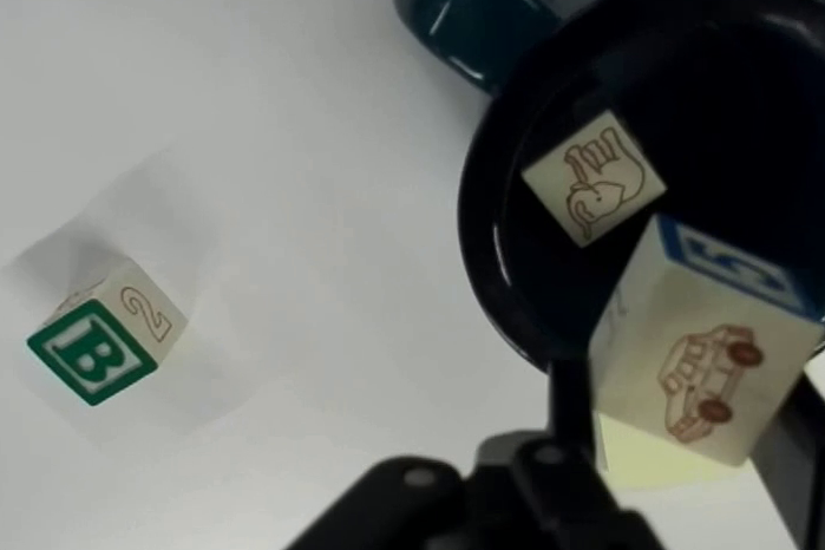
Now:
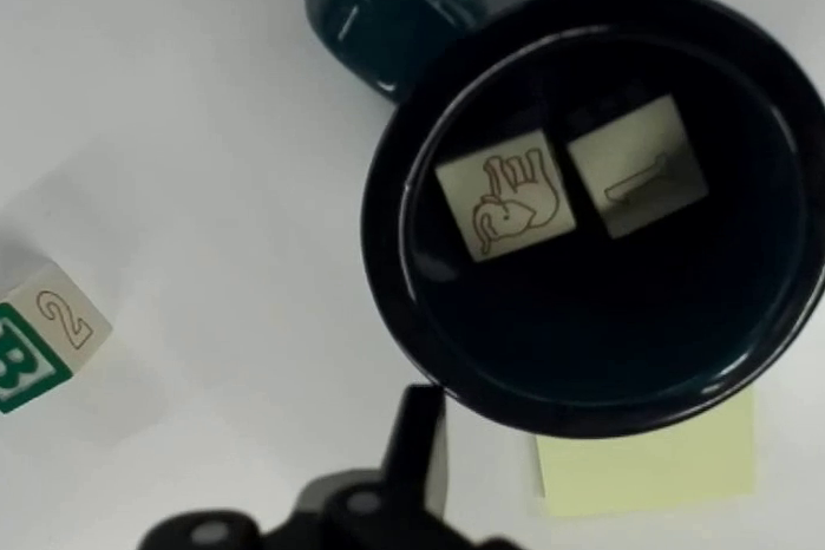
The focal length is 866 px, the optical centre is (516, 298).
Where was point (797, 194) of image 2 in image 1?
out of view
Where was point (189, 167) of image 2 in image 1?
[263, 163]
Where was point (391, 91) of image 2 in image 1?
[481, 80]
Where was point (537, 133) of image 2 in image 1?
[606, 113]
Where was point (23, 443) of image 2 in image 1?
[107, 437]
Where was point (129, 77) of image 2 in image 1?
[205, 78]
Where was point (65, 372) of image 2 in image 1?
[150, 364]
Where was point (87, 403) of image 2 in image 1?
[168, 395]
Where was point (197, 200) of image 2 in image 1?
[271, 194]
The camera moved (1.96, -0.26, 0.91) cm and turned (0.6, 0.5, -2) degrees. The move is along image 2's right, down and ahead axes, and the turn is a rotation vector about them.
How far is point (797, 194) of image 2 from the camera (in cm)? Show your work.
Same point in image 1: out of view, so can't triangulate
Depth ≈ 19.6 cm
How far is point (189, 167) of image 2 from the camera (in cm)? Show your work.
Same point in image 1: (263, 163)
Lens distortion: small
Corrected for the turn = (263, 163) rotated by (-0.6, -0.5, 2) degrees = (260, 163)
Shift in x = 260 - 189 = 71 px
Pixels from centre = 260 - 516 = -256 px
Depth = (focal length · move right - pixels from centre · move ahead) / shift = (866 · 1.96 - (-256) · 0.91) / 71 = (1697.36 - (-232.96)) / 71 = 1930.32 / 71 = 27.2 cm
